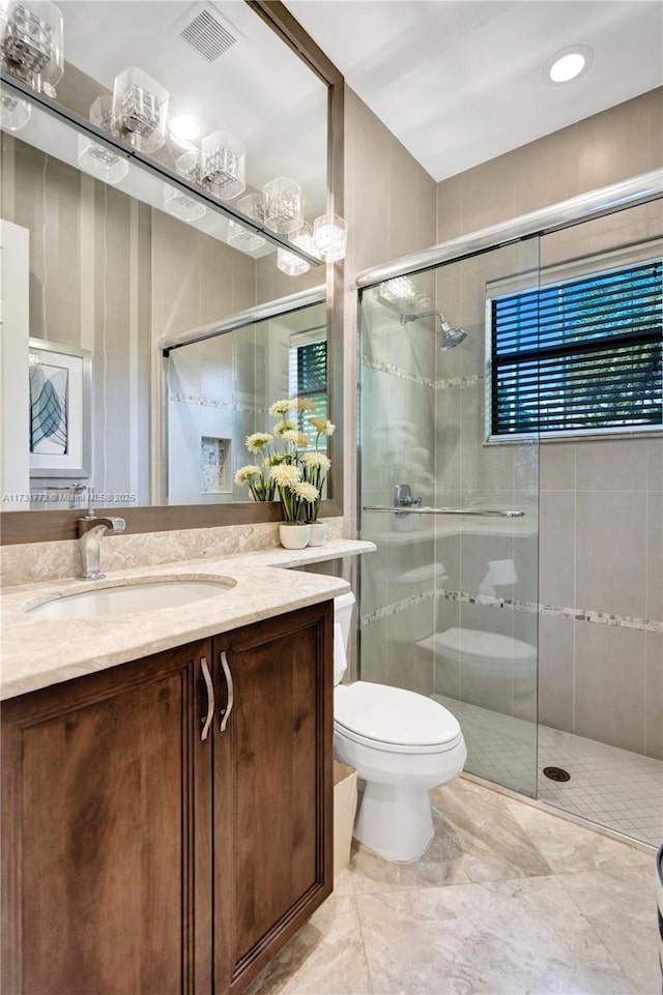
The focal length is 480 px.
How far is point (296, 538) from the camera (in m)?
1.642
